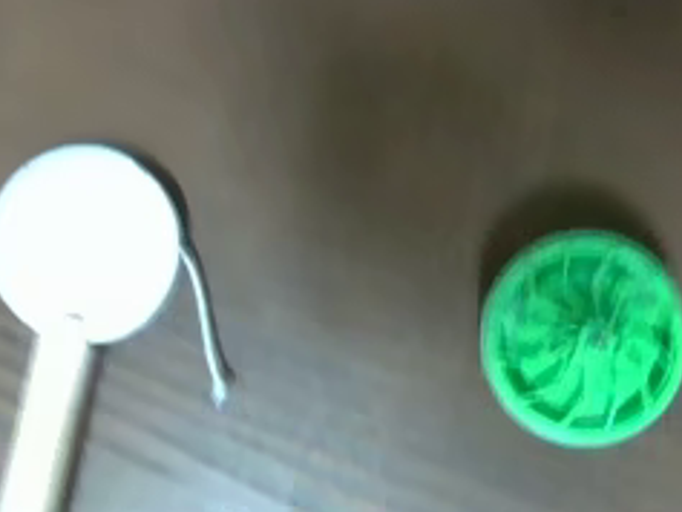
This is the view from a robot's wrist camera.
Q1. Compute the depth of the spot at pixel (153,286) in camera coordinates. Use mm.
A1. 251 mm

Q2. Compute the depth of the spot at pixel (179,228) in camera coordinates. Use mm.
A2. 259 mm

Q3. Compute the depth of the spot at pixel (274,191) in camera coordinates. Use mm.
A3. 260 mm

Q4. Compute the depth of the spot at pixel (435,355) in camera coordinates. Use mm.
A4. 255 mm

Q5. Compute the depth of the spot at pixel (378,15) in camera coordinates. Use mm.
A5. 260 mm

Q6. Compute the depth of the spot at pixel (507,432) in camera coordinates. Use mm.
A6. 253 mm

